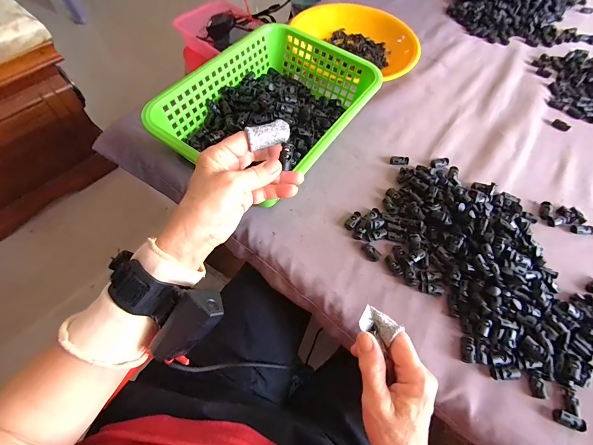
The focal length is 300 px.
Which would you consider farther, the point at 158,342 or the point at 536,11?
the point at 536,11

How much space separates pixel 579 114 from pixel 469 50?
0.786ft

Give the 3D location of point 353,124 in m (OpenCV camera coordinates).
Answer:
(0.094, -0.163, 0.498)

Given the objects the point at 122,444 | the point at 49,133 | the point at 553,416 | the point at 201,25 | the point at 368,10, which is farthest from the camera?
the point at 201,25

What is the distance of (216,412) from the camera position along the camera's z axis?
310 millimetres

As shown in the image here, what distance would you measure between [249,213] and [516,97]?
1.784ft

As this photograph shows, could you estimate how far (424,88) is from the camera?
1.827ft

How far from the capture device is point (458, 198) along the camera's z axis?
0.408 metres

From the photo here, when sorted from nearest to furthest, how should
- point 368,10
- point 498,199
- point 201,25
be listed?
point 498,199 < point 368,10 < point 201,25

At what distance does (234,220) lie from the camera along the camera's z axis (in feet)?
0.927

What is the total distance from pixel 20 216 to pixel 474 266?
1149 mm

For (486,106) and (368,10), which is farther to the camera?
(368,10)

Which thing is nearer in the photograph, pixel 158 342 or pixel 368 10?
pixel 158 342

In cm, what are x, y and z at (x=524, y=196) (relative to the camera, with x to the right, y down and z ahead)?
(34.4, -3.9, 45.1)

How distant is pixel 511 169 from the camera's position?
0.474 m

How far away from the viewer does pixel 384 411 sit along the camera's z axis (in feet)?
0.793

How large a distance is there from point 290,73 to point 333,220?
0.971 feet

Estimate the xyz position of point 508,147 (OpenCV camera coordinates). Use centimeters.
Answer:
(34.8, -12.3, 49.2)

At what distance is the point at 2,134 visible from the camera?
0.704m

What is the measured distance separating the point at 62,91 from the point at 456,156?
92.4 centimetres

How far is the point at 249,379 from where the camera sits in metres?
0.369

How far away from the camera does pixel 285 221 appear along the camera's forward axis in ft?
1.317

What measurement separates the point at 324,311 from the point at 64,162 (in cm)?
94.0
